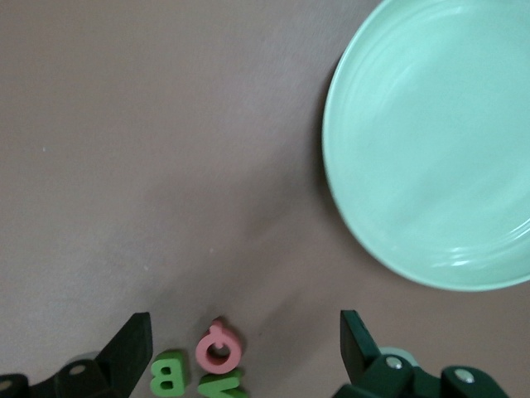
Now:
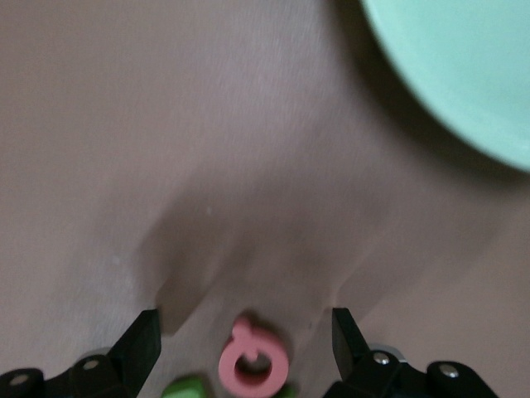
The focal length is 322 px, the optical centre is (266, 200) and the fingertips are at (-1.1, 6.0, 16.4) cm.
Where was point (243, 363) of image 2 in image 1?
[212, 349]
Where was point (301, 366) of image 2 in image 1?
[249, 358]
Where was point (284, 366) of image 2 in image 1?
[238, 356]
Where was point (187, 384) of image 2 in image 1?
[173, 355]
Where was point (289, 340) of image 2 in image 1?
[244, 340]
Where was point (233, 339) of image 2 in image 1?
[209, 333]
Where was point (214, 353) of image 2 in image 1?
[194, 339]
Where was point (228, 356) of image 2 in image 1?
[203, 343]
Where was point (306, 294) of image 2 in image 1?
[262, 314]
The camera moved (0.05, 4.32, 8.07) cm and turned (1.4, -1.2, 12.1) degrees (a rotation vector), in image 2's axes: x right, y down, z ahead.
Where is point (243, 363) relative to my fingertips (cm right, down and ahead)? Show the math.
Match in image 1: (212, 349)
Lens distortion: small
Corrected for the turn = (212, 349) rotated by (-1.4, 1.2, -12.1) degrees = (252, 366)
Parallax in x = 252 - 243 = 9 px, too small to triangulate
Depth by eye ≈ 15.8 cm
Right of the camera = (x - centre x) * depth / focal length = (243 - 266) * 15.8 / 322 = -1.1 cm
Down from the camera = (y - centre y) * depth / focal length = (363 - 200) * 15.8 / 322 = 8.0 cm
Offset = (right, down, depth) - fingertips = (-1.1, 8.0, 15.8) - (-1.1, 6.0, 16.4) = (0.0, 2.0, -0.6) cm
Is that point where the fingertips would close? no
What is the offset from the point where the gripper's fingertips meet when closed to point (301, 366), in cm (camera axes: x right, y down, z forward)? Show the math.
Match in image 1: (249, 358)
Lens distortion: small
Corrected for the turn = (249, 358) rotated by (-1.4, 1.2, -12.1) degrees = (290, 367)
Parallax in x = 290 - 301 = -11 px
Pixels from centre = 290 - 266 = 24 px
Depth = (focal length * move right - pixels from centre * move ahead) / parallax = (322 * 0.05 - 24 * 8.07) / (-11) = (16.1 - 193.68) / (-11) = -177.58 / (-11) = 16.1 cm
Right of the camera = (x - centre x) * depth / focal length = (301 - 266) * 16.1 / 322 = 1.8 cm
Down from the camera = (y - centre y) * depth / focal length = (366 - 200) * 16.1 / 322 = 8.3 cm
Offset = (right, down, depth) - fingertips = (1.8, 8.3, 16.1) - (-1.1, 6.0, 16.4) = (2.9, 2.3, -0.3) cm
Is that point where the fingertips would close? no
